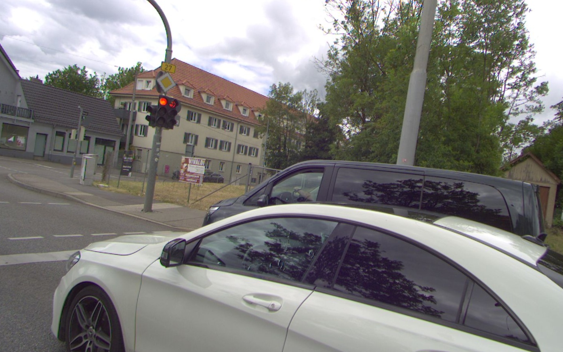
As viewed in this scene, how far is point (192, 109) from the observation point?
53.2 metres

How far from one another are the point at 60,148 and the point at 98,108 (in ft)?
22.7

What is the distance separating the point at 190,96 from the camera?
176 feet

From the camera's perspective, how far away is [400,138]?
36.0ft

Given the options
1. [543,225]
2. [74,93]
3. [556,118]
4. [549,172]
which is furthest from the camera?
[74,93]

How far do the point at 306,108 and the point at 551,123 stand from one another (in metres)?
30.6

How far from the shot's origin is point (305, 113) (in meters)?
45.1

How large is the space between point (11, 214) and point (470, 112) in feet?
38.5

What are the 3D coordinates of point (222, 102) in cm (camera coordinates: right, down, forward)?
(-855, -1028, 5905)

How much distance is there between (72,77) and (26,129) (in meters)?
14.2

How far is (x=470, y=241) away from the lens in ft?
5.85

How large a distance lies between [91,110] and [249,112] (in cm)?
2466

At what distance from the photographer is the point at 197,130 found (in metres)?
54.5

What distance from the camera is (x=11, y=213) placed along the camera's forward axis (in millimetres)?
9156

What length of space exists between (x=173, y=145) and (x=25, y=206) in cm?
4209

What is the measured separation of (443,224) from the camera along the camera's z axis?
196 cm

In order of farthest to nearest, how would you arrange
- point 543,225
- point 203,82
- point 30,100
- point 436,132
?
point 203,82 > point 30,100 > point 436,132 > point 543,225

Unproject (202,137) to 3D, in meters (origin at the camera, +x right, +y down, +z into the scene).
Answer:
(-10.74, -5.02, 55.34)

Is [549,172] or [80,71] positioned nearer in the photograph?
[549,172]

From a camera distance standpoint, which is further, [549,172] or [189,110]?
[189,110]

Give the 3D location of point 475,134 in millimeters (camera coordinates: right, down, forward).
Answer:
(5429, -1123, 10798)

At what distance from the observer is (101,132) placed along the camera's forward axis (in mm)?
43464

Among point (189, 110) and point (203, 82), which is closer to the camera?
point (189, 110)
